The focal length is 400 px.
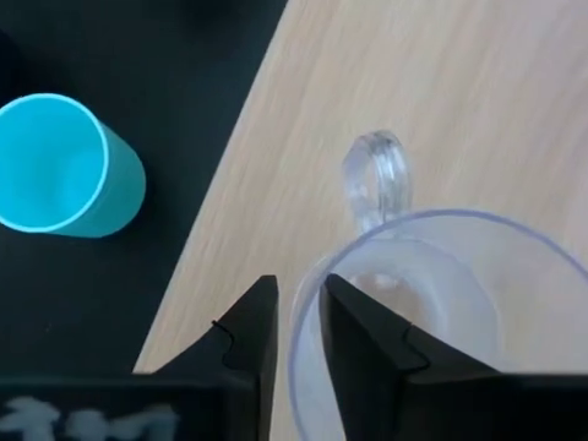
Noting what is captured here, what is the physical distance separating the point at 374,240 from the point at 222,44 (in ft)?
0.802

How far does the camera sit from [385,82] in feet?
0.632

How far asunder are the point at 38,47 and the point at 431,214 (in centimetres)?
35.5

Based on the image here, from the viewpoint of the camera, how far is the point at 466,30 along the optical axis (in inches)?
7.79

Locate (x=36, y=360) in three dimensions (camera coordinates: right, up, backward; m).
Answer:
(-0.207, -0.113, -0.297)

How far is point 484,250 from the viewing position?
179mm

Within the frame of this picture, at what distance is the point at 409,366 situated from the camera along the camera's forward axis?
6.0 centimetres

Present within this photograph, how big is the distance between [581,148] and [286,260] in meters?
0.144

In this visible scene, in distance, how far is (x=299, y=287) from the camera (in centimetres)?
17.6

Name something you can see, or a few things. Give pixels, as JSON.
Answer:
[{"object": "small clear cup", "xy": [441, 308]}]

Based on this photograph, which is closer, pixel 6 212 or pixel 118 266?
pixel 6 212

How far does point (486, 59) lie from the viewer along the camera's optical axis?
196 millimetres

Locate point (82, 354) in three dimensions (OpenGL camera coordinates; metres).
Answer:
(-0.169, -0.107, -0.299)

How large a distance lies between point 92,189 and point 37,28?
0.522ft

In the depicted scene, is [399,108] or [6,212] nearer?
[399,108]

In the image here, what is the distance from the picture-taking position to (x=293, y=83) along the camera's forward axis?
0.190 m

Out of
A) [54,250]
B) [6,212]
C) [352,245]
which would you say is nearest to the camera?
[352,245]

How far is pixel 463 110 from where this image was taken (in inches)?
7.59
